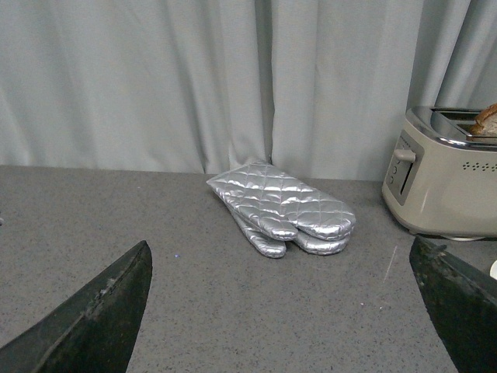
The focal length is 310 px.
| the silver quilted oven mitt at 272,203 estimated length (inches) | 10.9 |
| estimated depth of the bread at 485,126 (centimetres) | 46.7 |
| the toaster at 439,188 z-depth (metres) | 0.480 |
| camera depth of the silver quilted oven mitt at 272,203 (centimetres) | 56.1 |
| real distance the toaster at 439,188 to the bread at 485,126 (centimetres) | 11.4 |
